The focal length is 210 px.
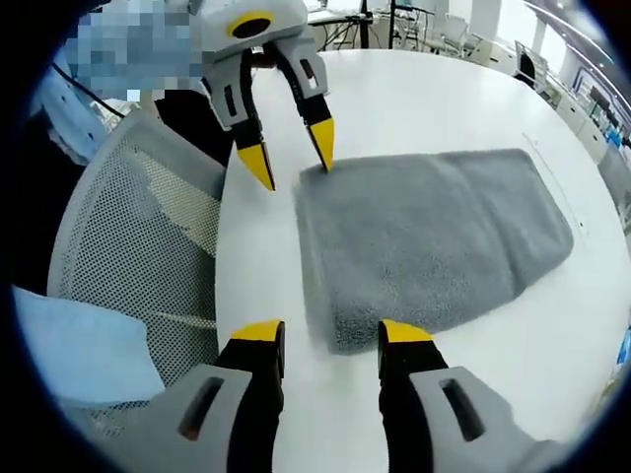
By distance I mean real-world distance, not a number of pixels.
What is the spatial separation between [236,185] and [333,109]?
0.193m

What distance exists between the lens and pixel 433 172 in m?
0.198

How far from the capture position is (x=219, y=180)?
254 mm

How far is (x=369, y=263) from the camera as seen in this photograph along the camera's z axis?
0.538 ft

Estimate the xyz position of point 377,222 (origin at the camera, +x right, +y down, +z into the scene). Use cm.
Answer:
(4.5, -0.6, 17.9)

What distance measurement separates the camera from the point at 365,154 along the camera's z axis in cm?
24.1

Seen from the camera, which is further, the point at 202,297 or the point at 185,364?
the point at 202,297

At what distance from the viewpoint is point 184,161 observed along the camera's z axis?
0.210 meters

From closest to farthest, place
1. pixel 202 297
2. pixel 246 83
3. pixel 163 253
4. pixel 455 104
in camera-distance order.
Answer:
pixel 246 83
pixel 163 253
pixel 202 297
pixel 455 104

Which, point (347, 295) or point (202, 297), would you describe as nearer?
point (347, 295)

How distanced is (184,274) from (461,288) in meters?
0.270

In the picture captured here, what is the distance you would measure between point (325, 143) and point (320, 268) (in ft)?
0.355

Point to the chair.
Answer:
(129, 256)

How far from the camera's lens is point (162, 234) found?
17.4cm

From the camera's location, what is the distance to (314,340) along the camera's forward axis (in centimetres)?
15.6

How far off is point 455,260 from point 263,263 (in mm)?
175

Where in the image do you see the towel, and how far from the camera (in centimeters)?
[434,237], 16.5 centimeters

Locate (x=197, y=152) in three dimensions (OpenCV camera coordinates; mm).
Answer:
(-169, -102, 224)

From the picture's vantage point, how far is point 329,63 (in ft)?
1.340
